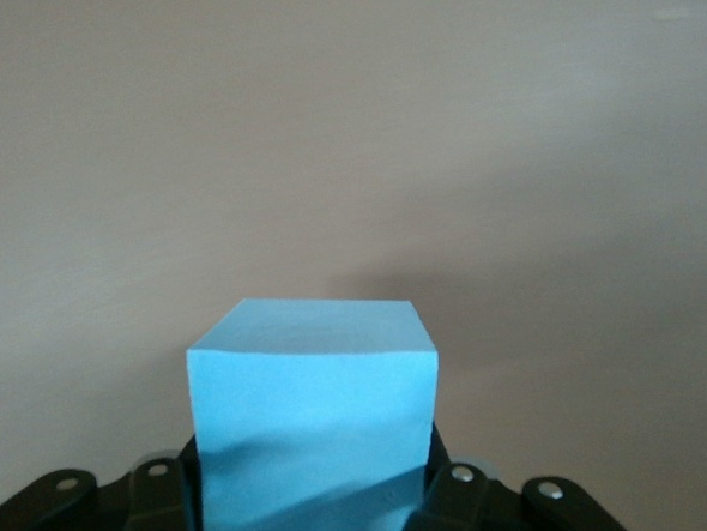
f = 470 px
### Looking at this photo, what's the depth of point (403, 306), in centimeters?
16.7 centimeters.

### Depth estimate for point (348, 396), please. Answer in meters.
0.110 meters.

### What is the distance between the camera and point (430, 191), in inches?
9.7 inches.

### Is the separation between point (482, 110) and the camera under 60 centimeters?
Yes.

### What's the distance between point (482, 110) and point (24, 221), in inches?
9.7 inches.

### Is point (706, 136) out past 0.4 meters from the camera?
No.

